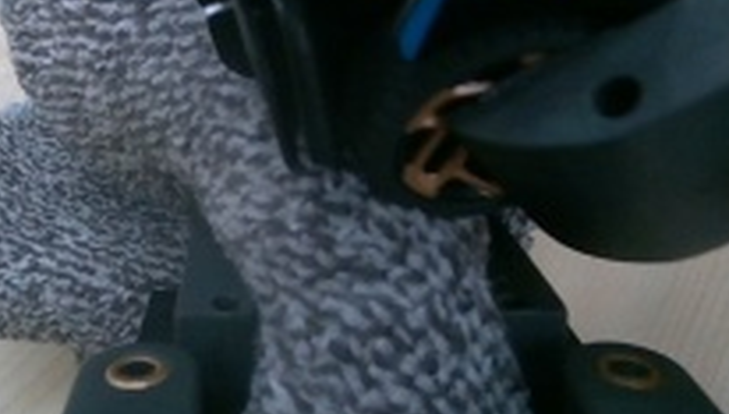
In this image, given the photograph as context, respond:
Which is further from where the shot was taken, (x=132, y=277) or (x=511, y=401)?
(x=132, y=277)

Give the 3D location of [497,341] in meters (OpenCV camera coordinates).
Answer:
(0.013, 0.013, 0.077)

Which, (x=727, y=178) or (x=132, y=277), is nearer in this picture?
(x=727, y=178)

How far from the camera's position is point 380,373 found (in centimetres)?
7.2

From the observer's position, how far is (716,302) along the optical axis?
0.679ft

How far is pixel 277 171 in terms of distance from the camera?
0.261 feet

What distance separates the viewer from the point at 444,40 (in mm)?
65

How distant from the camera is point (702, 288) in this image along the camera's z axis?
208 millimetres

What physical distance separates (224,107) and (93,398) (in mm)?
34

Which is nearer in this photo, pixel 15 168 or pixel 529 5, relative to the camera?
pixel 529 5

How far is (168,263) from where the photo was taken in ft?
0.358

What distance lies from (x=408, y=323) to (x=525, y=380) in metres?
0.015

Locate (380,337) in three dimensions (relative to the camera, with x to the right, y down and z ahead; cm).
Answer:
(0.1, 1.2, 7.3)

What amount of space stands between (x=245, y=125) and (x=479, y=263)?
2.8cm

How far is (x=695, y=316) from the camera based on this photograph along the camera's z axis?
0.203 meters

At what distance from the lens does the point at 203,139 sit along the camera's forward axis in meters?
0.085
